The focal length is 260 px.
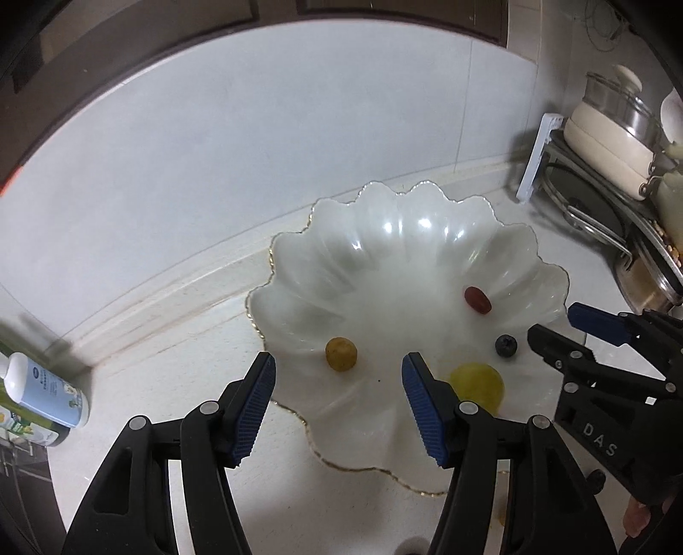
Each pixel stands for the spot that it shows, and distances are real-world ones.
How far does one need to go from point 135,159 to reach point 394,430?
0.294 m

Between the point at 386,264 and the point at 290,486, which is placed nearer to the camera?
the point at 290,486

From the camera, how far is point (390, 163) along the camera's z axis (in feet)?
0.894

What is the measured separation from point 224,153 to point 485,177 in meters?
0.371

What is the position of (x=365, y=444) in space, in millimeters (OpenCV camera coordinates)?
(17, 102, 152)

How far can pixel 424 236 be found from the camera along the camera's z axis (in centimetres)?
27.9

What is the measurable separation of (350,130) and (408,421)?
0.264m

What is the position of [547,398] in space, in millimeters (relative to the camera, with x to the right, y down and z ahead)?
(163, 85, 143)

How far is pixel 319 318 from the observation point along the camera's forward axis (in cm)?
24.2

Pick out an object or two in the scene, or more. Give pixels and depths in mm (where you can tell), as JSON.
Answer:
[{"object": "green grape", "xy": [480, 384], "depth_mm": 160}, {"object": "cream pot", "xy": [605, 132]}, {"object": "blueberry", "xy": [506, 345], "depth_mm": 204}, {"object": "white scalloped glass bowl", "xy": [383, 256]}, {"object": "red grape", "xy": [477, 300], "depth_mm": 235}, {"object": "small brownish-yellow fruit", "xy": [340, 353], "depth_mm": 205}]

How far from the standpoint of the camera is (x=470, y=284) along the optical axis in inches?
10.16

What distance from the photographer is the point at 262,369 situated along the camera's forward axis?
0.093 metres

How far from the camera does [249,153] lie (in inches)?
7.65

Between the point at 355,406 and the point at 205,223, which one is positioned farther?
the point at 205,223

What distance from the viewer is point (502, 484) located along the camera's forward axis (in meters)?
0.147

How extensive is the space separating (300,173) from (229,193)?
0.071 m

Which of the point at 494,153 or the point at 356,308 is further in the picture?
the point at 494,153

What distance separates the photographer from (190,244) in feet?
0.754
